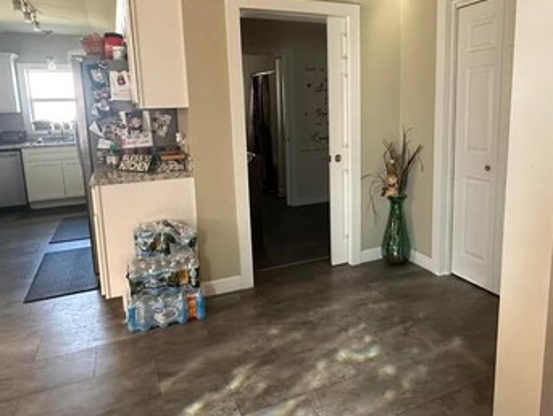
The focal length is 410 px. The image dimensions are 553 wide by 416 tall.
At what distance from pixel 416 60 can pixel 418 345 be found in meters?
2.13

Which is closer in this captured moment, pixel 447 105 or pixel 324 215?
pixel 447 105

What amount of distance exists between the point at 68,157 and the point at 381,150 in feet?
14.9

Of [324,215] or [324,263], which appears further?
[324,215]

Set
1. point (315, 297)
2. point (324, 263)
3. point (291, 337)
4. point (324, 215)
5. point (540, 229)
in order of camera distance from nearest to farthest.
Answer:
point (540, 229) → point (291, 337) → point (315, 297) → point (324, 263) → point (324, 215)

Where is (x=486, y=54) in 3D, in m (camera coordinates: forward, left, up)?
(2.58, -1.43, 1.05)

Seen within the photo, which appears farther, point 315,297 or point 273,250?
point 273,250

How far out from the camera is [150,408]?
6.87ft

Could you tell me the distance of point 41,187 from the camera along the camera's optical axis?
598 centimetres

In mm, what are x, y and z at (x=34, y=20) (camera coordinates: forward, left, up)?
(4636, 2611, 2090)

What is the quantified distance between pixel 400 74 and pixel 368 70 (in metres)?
0.32

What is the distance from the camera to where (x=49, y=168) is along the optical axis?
5956mm

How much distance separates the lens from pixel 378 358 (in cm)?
230

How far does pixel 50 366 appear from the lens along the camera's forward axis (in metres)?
2.49

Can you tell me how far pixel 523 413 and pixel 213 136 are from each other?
234 cm

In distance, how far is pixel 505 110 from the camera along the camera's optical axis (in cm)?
253

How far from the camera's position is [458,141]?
295 centimetres

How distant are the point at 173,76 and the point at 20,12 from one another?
3027 millimetres

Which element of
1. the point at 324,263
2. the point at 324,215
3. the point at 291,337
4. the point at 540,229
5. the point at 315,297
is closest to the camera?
the point at 540,229

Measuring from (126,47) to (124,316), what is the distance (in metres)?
1.93

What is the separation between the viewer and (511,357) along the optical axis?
5.00ft

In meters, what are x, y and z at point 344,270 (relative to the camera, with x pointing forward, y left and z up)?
(3.50, -0.60, -0.50)

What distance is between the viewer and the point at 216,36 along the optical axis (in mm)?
2773
